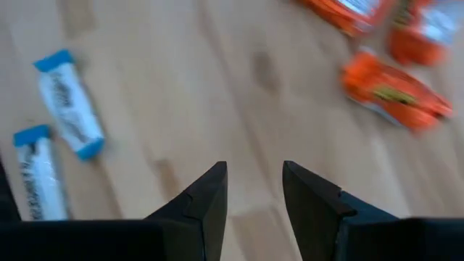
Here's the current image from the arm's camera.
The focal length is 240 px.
Mirror this picture across its horizontal midline: is the blue-white bars at pixel [69, 105] now left or right of centre?
Left

If this photo were rotated 90 degrees counterclockwise, would the orange-red bars at pixel [395, 90] end up above or below the blue-white bars at pixel [69, 105]?
Above

